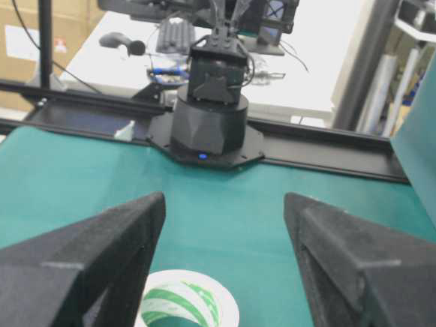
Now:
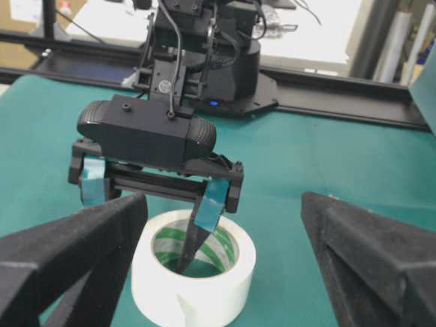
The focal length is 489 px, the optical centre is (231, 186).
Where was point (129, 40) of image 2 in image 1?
[123, 88]
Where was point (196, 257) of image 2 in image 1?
[184, 316]
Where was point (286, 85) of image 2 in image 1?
[273, 137]
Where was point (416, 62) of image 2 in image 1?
[402, 103]
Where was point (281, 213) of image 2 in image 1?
[266, 269]
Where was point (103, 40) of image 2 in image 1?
[97, 89]
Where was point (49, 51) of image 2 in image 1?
[44, 100]
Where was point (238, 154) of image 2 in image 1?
[224, 210]
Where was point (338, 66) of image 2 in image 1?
[324, 114]
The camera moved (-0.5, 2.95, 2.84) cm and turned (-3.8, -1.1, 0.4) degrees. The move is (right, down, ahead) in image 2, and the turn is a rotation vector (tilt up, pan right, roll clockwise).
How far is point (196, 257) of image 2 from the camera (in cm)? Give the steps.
Match in image 1: (184, 316)
Lens distortion: small
Corrected for the turn = (184, 316) rotated by (3.8, 1.1, -0.4) degrees = (195, 282)
Shift in y = 282 - 257 = 25 px
Pixels from centre = 282 - 186 = 96 px
Depth = (focal length × move down - pixels from centre × move ahead) / shift = (489 × 2.95 - 96 × 2.84) / 25 = (1442.55 - 272.64) / 25 = 1169.91 / 25 = 46.8 cm
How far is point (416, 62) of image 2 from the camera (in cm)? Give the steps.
Match in image 1: (402, 103)
Lens distortion: small
Corrected for the turn = (402, 103) rotated by (3.8, 1.1, -0.4) degrees = (414, 67)
Shift in y = 67 - 62 = 5 px, too small to triangulate
Depth by eye ≈ 335.7 cm
